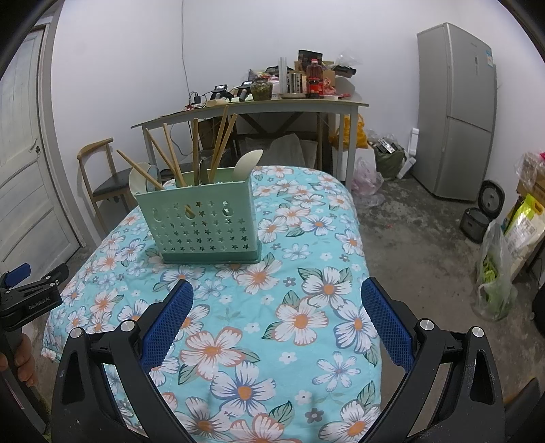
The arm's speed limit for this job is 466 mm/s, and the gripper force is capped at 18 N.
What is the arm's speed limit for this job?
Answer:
466 mm/s
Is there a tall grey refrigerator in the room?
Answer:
Yes, a tall grey refrigerator stands against the wall.
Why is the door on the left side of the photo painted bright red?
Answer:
The door on the left is not red; it is white or pale grey.
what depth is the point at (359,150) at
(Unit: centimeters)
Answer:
155.6
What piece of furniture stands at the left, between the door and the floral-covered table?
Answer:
A wooden chair
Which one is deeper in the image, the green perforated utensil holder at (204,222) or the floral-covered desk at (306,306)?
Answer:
green perforated utensil holder
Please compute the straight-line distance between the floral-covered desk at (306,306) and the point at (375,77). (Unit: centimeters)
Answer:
220.0
